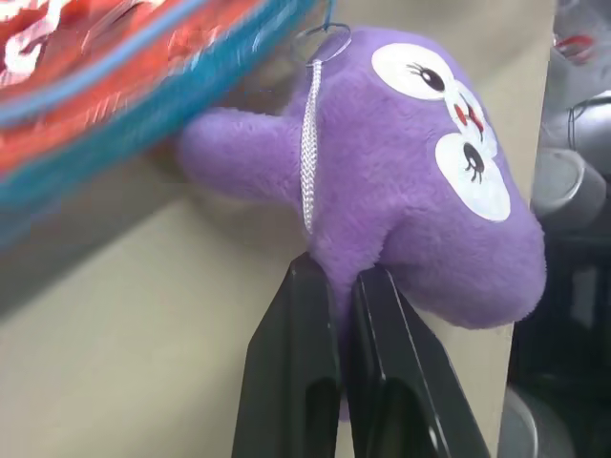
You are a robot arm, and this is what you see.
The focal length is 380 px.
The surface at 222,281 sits 125 millimetres from the camera.
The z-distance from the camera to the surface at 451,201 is 87 millimetres.
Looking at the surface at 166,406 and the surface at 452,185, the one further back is the surface at 166,406.
